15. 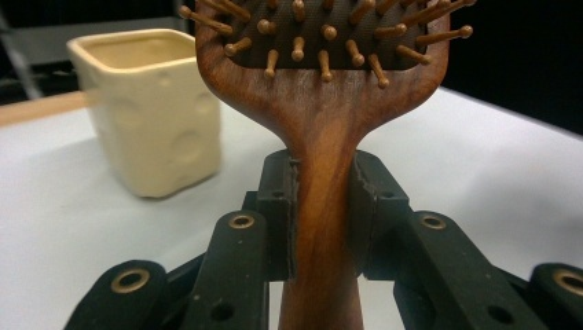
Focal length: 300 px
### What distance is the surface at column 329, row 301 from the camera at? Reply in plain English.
The camera is separated from the surface at column 329, row 301 by 0.085 m.

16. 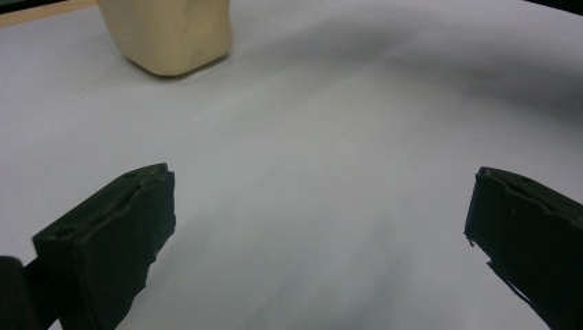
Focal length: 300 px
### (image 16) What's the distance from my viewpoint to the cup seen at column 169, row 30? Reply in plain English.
The cup seen at column 169, row 30 sits 0.216 m from the camera.

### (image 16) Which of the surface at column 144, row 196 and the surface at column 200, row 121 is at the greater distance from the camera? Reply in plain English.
Looking at the surface at column 144, row 196 and the surface at column 200, row 121, the one further back is the surface at column 200, row 121.

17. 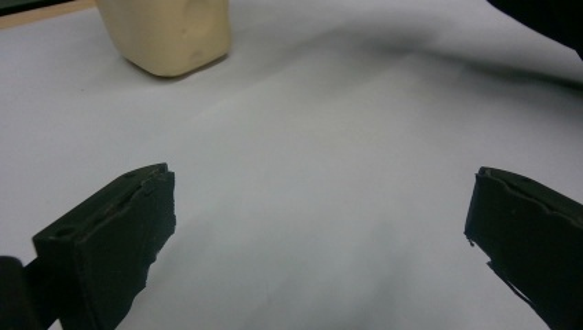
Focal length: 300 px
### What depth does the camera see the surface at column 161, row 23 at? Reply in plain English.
The distance between the lens and the surface at column 161, row 23 is 0.211 m.

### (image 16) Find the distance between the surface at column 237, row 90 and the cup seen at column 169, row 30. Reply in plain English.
The actual distance between the surface at column 237, row 90 and the cup seen at column 169, row 30 is close to 0.064 m.

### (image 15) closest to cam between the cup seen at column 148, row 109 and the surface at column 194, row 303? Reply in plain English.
Of the cup seen at column 148, row 109 and the surface at column 194, row 303, the shallower in depth is the surface at column 194, row 303.

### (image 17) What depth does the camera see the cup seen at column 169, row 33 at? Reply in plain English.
The depth at the cup seen at column 169, row 33 is 0.218 m.

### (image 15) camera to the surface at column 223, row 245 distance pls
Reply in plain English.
The depth at the surface at column 223, row 245 is 0.062 m.

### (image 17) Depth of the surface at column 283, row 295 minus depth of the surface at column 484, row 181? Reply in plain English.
Seen from the camera, the surface at column 283, row 295 lies further off than the surface at column 484, row 181 by about 0.058 m.

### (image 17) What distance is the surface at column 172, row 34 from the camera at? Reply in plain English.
The range from the camera to the surface at column 172, row 34 is 0.220 m.

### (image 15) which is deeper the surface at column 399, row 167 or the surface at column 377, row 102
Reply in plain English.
Ranking the surface at column 399, row 167 and the surface at column 377, row 102 by depth, the farther comes out as the surface at column 399, row 167.

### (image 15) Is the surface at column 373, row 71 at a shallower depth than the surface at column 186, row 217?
Yes.

